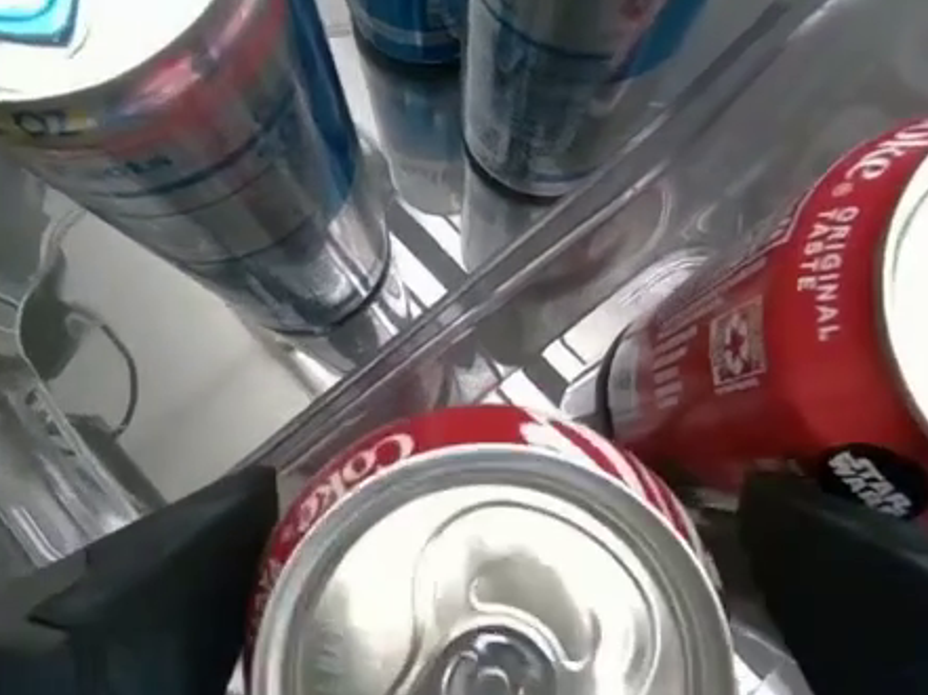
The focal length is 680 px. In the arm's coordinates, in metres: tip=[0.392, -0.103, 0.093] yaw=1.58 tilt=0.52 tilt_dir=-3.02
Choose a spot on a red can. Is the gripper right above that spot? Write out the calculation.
Red can: at (476, 599)
Where the gripper would land: (508, 487)
Gap right in the image ≈ -0.005 m
Gap up in the image ≈ -0.012 m
Image right, in the arm's axes = (cos(yaw), sin(yaw)) = (cos(1.58), sin(1.58)) = (-0.009, 1.000)
Image up, in the arm's axes = (-sin(yaw), cos(yaw)) = (-1.000, -0.009)
Move = gap right × image right + gap up × image up = -0.005 × (-0.009, 1.000) + (-0.012) × (-1.000, -0.009) = (0.012, -0.005) m
Goal = tip + move = (0.392, -0.103) + (0.012, -0.005) = (0.404, -0.108) m
Length of the move = √(0.012² + (-0.005)²) = 0.013 m
Lined up (within 0.02 m)? 0.013 < 0.02, so yes
